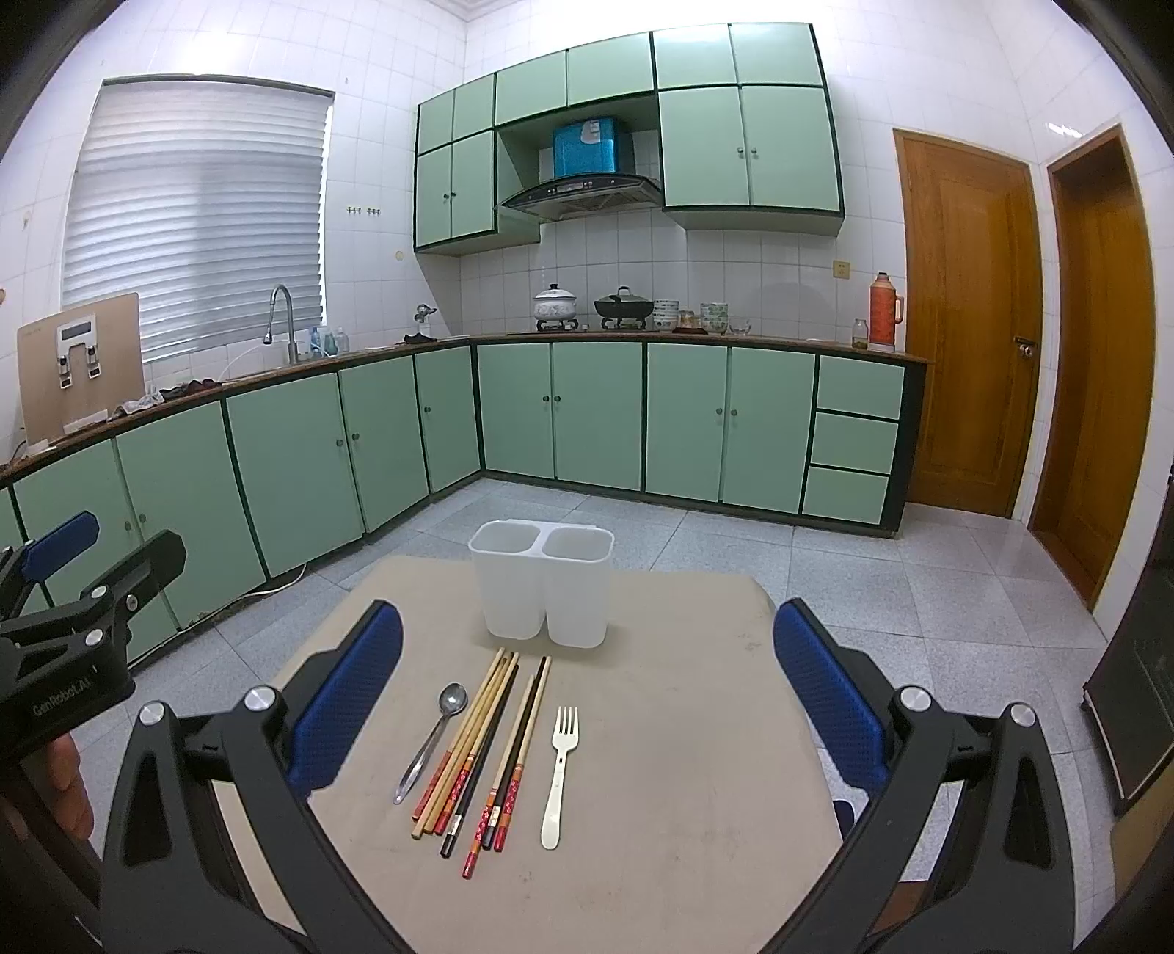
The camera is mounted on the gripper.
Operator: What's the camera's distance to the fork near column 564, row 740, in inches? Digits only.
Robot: 14.2
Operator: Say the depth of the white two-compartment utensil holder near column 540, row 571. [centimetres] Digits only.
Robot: 45.2
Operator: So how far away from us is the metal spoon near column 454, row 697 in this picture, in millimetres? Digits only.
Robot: 403
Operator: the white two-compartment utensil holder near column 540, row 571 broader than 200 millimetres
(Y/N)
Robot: N.
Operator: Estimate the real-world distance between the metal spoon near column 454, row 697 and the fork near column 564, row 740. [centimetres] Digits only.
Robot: 12.2
